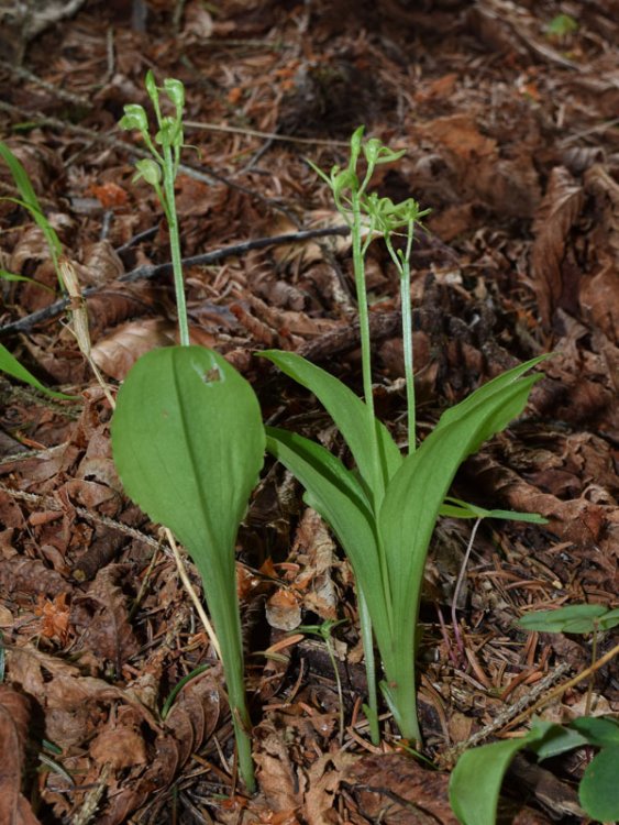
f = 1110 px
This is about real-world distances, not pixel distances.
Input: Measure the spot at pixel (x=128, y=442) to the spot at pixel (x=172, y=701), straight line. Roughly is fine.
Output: About 8 centimetres apart.
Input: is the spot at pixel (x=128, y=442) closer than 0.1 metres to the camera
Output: Nope
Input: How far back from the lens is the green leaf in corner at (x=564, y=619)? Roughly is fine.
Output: I'd estimate 26 centimetres.
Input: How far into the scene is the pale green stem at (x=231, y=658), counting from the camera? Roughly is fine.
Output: 26 centimetres.
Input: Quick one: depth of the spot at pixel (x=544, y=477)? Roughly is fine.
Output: Maybe 36 centimetres.
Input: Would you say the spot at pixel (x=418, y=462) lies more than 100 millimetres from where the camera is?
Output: Yep
